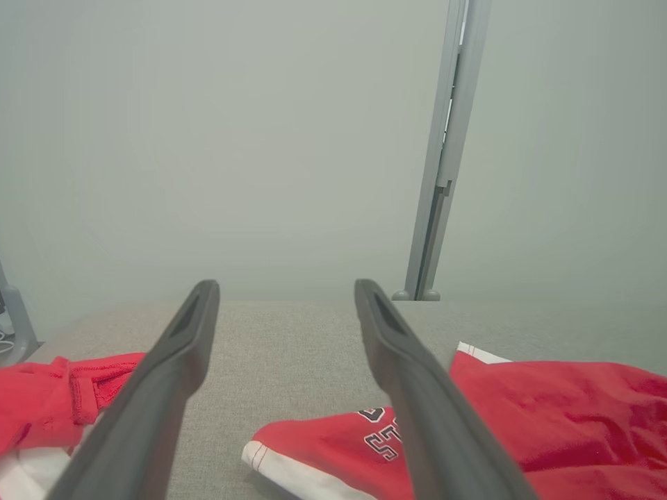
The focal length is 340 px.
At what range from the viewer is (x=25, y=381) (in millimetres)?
219

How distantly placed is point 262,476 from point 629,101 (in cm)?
94.5

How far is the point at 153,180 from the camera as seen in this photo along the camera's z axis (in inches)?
26.60

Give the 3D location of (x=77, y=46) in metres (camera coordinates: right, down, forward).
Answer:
(-0.473, -0.382, 0.575)

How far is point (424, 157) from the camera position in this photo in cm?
73.7

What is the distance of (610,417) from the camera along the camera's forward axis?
0.27 m

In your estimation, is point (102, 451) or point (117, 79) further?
point (117, 79)

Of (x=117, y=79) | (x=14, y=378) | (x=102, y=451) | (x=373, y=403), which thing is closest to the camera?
(x=102, y=451)

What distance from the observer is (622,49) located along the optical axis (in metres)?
0.70

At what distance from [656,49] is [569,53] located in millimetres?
179

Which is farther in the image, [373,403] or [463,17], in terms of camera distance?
[463,17]

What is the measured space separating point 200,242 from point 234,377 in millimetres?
470

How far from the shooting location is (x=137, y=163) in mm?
661

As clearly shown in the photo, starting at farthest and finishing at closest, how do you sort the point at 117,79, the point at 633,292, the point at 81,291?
the point at 633,292 → the point at 81,291 → the point at 117,79

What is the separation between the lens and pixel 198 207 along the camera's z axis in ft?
2.32

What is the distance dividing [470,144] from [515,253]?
0.28 m

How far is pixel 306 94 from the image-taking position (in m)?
0.66

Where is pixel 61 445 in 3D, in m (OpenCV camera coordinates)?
(-0.179, 0.130, 0.194)

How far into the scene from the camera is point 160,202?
692 millimetres

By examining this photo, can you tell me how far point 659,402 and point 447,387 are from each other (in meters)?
0.34

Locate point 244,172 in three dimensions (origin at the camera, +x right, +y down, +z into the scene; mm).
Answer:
(-184, -162, 696)

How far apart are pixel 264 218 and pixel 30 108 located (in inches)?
20.25

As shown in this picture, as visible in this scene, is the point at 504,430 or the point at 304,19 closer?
the point at 504,430
